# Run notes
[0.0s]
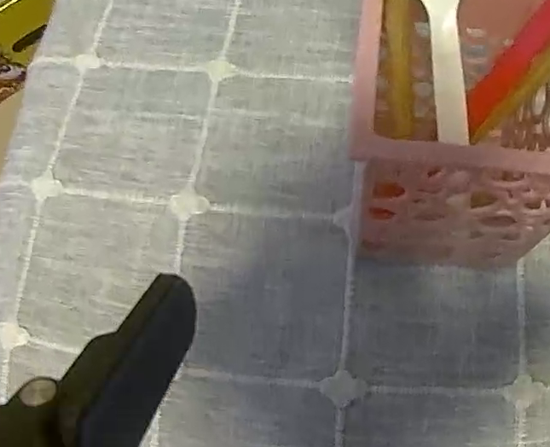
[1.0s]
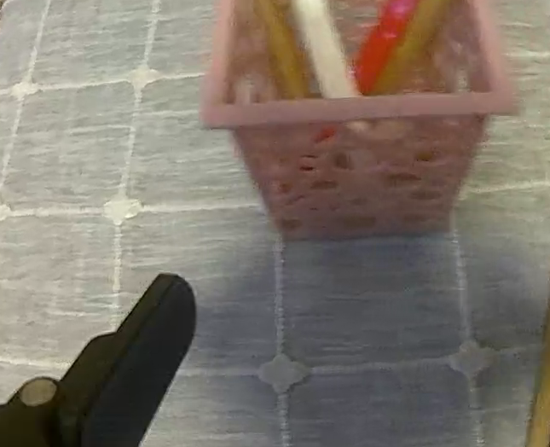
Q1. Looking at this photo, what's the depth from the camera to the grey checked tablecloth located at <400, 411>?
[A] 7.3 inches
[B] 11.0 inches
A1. [A]

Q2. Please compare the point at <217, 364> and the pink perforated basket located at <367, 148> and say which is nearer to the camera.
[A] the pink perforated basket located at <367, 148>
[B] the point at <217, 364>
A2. [A]

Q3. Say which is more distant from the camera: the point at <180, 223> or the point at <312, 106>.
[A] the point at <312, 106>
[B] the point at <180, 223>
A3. [B]

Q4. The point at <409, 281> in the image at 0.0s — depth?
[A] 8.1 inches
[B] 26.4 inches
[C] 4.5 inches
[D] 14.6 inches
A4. [A]

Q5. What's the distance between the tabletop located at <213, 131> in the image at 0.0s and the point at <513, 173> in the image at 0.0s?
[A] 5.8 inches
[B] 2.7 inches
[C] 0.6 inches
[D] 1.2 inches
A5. [A]

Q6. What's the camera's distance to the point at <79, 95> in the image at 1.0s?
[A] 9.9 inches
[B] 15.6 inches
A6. [A]

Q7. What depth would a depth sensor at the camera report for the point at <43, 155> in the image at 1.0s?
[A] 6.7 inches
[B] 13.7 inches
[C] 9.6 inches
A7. [C]

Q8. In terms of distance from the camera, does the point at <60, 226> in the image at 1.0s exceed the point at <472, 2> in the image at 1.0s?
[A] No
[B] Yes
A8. [B]

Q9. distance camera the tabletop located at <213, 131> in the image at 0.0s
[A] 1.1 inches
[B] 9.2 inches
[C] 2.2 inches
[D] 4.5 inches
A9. [B]

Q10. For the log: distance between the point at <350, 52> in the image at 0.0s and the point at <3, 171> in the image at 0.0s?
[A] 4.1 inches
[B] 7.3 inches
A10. [B]

